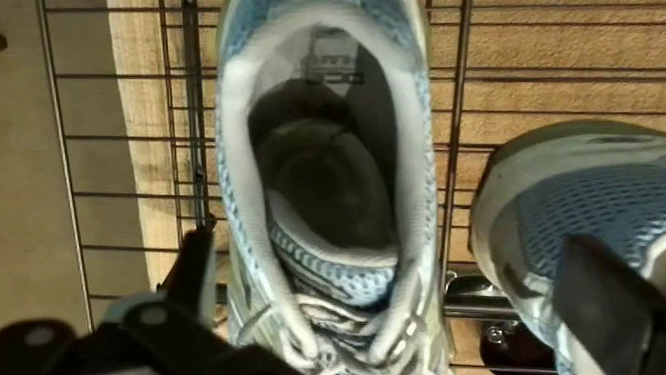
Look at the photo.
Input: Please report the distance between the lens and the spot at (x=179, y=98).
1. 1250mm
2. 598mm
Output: 2
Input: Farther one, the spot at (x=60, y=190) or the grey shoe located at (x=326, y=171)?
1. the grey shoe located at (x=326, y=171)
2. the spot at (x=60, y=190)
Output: 2
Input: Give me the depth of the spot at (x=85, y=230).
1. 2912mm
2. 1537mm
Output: 2
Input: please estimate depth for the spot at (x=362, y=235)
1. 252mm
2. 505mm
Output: 1
